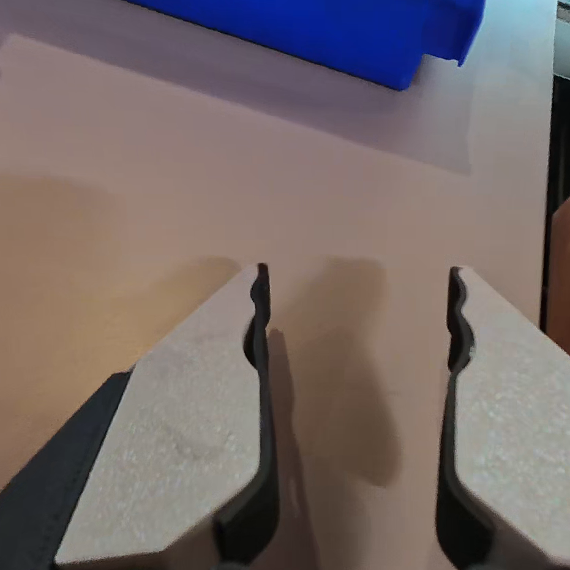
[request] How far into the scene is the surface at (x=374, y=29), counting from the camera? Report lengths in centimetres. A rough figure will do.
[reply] 22 centimetres.
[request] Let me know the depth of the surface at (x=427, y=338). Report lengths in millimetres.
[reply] 179 millimetres.
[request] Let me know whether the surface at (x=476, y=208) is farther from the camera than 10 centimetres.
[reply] Yes.
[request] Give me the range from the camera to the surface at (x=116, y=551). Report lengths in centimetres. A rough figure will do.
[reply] 7 centimetres.
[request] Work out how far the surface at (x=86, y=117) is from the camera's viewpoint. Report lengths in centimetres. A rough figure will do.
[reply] 22 centimetres.
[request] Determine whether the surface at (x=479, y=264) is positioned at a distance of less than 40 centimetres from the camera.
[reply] Yes.
